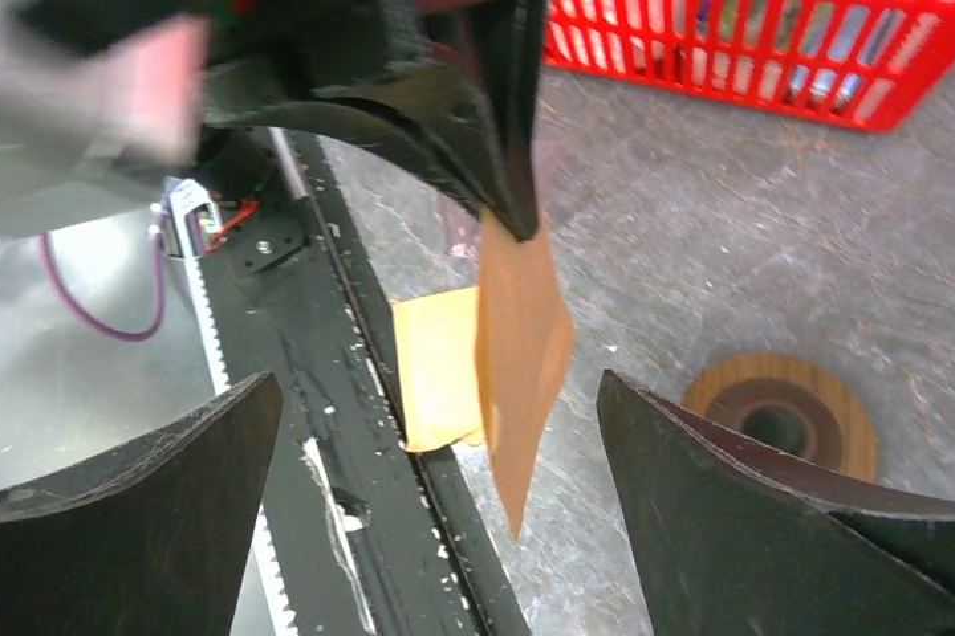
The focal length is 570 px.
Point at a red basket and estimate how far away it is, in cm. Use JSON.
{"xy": [838, 62], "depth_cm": 31.5}
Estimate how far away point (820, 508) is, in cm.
6.4
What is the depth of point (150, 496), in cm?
8.4
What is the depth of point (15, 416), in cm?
51.6
